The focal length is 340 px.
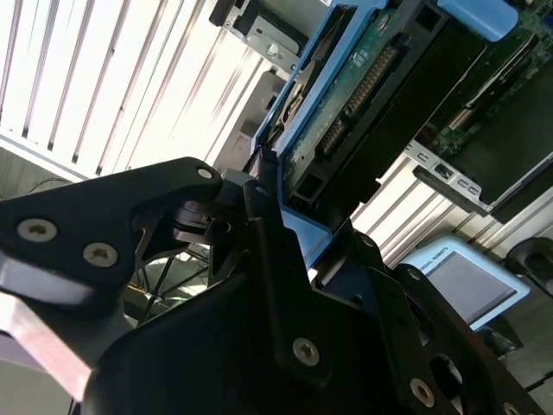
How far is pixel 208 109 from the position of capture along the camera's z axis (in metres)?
0.496

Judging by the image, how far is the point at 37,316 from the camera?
0.061 m

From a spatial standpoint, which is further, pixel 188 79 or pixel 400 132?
pixel 188 79

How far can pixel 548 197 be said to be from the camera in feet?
1.777

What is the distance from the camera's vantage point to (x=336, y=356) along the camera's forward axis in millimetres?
75

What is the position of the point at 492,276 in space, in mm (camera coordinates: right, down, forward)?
(377, 122, 589)

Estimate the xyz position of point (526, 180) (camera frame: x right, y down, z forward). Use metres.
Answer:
(0.254, -0.026, 0.342)

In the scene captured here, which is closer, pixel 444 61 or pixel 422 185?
pixel 444 61

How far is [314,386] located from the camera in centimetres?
6.0

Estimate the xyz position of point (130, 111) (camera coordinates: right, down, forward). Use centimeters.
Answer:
(-21.4, -14.0, 50.4)

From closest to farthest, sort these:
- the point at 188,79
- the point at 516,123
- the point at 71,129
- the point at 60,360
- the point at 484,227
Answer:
the point at 60,360 < the point at 516,123 < the point at 188,79 < the point at 71,129 < the point at 484,227

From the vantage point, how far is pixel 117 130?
1.709 feet

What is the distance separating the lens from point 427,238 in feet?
1.945

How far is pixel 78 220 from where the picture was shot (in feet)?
0.235

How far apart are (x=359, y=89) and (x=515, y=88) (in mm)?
446

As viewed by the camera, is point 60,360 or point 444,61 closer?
point 60,360

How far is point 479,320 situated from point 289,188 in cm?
68.2

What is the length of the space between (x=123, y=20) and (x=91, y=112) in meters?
0.145

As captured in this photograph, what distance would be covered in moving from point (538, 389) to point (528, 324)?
651 millimetres

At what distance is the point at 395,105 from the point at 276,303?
7.6cm

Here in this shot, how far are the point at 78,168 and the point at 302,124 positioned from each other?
0.527 metres

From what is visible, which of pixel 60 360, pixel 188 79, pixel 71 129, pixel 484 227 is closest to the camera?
pixel 60 360

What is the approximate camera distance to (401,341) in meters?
0.080
